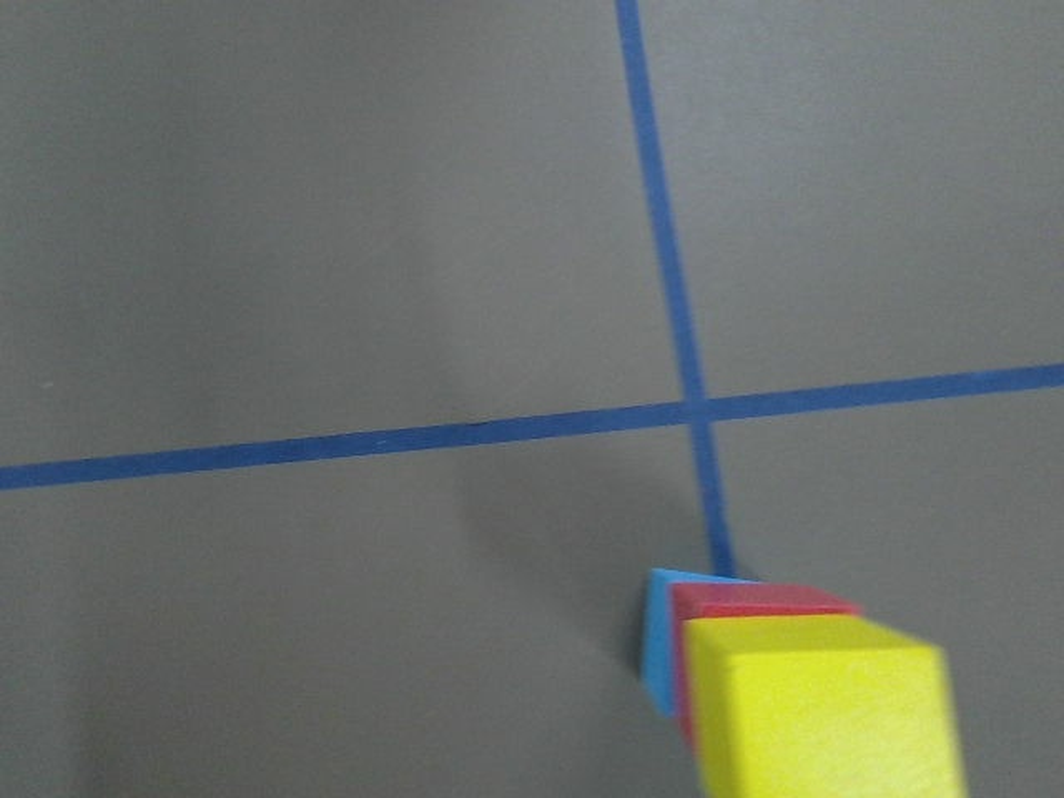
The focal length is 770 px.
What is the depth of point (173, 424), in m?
0.329
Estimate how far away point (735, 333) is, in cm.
33.1
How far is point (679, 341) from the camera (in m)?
0.330
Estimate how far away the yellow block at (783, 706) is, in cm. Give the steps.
Actual size ≈ 5.8 cm
Opposite edges: (692, 706), (951, 706)
Size in the image = 951 - 692 = 259 px
Distance = focal length * actual size / size in the image = 770 * 5.8 / 259 = 17.2 cm
